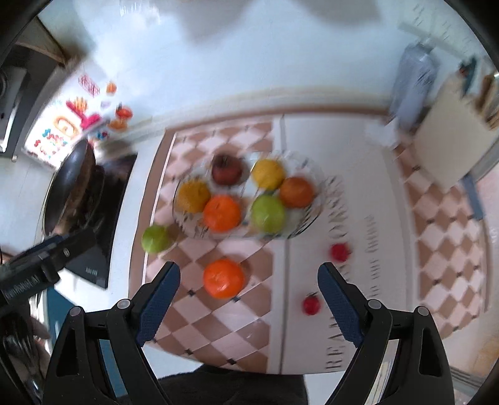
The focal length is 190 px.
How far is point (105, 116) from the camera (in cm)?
41.7
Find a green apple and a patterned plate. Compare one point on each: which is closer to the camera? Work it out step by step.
Green apple: at (267, 208), depth ≈ 28.1 cm
Patterned plate: at (297, 165), depth ≈ 33.5 cm
Compare the depths: 28.1 < 33.5
Closer: green apple
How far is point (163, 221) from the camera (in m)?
0.386
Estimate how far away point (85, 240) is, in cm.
12.0
